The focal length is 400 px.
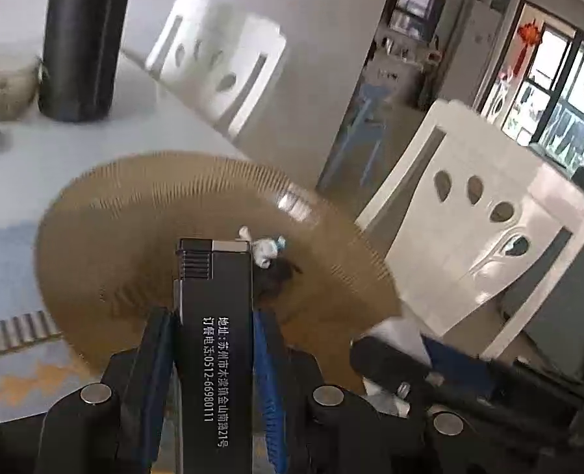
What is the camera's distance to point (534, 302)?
0.571 m

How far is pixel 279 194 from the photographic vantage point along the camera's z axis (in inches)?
14.58

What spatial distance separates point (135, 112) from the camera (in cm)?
56.1

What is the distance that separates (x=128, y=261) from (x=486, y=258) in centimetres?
57.2

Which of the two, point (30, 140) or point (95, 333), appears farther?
point (30, 140)

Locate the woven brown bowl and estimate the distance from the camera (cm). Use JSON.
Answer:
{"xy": [111, 250], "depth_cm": 29.0}

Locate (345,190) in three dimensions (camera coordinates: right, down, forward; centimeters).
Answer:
(31.8, -26.8, 233.2)

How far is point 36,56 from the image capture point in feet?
1.381

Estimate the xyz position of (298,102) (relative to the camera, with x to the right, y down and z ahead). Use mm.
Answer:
(37, -511, 1475)

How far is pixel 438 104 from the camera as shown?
2.186 feet

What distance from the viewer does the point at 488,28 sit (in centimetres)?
419.1

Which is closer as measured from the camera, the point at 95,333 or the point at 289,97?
the point at 95,333

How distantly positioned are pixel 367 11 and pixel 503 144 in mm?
1078

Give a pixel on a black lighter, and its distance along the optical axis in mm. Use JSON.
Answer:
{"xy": [213, 367], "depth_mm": 110}

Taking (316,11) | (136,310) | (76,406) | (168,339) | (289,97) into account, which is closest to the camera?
(76,406)

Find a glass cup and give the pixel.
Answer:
[5, 85]

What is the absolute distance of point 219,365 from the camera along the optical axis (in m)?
0.111

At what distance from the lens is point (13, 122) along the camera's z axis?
1.381 feet

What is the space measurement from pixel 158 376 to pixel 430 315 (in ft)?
2.215

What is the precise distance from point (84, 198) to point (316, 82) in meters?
1.352
